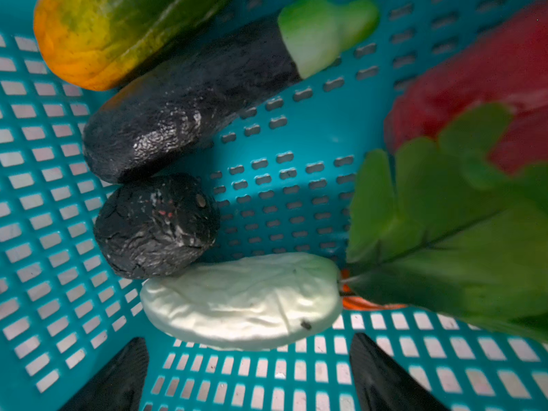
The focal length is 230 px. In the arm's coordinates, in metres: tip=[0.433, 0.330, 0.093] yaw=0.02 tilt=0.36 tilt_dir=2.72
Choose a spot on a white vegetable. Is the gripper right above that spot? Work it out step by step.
White vegetable: at (254, 303)
Where the gripper would land: (257, 310)
Error right in the image ≈ -0.002 m
Error up in the image ≈ 0.001 m
Image right, in the arm's axes = (cos(yaw), sin(yaw)) = (cos(0.02), sin(0.02)) = (1.000, 0.020)
Image up, in the arm's axes = (-sin(yaw), cos(yaw)) = (-0.020, 1.000)
Move = error right × image right + error up × image up = -0.002 × (1.000, 0.020) + 0.001 × (-0.020, 1.000) = (-0.002, 0.001) m
New position = tip + move = (0.433, 0.330) + (-0.002, 0.001) = (0.431, 0.331) m
Distance to move = √((-0.002)² + 0.001²) = 0.002 m
Lined up (within 0.02 m)? 0.002 < 0.02, so yes
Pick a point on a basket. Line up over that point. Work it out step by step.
Basket: at (28, 313)
Where the gripper would land: (257, 310)
Error right in the image ≈ -0.115 m
Error up in the image ≈ -0.006 m
Image right, in the arm's axes = (cos(yaw), sin(yaw)) = (cos(0.02), sin(0.02)) = (1.000, 0.020)
Image up, in the arm's axes = (-sin(yaw), cos(yaw)) = (-0.020, 1.000)
Move = error right × image right + error up × image up = -0.115 × (1.000, 0.020) + (-0.006) × (-0.020, 1.000) = (-0.115, -0.008) m
New position = tip + move = (0.433, 0.330) + (-0.115, -0.008) = (0.318, 0.322) m
Distance to move = √((-0.115)² + (-0.008)²) = 0.115 m
Lined up already (within 0.02 m)? 0.115 ≥ 0.02, so no
